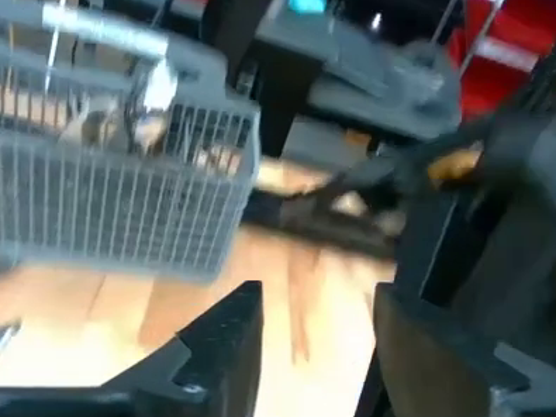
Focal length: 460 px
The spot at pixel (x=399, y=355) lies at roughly 3.3 inches from the camera.
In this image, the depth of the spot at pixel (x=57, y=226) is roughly 15.2 inches.
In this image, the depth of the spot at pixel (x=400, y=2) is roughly 114.9 inches.
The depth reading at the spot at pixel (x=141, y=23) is 29.9 inches.
